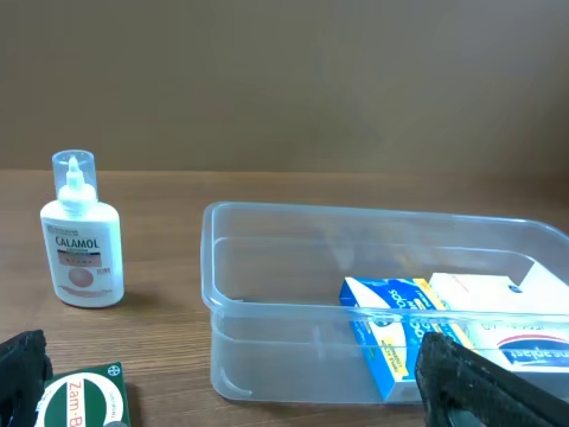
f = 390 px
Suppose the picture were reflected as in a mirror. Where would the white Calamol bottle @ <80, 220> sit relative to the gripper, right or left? right
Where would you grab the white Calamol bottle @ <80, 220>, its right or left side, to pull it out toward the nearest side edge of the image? left
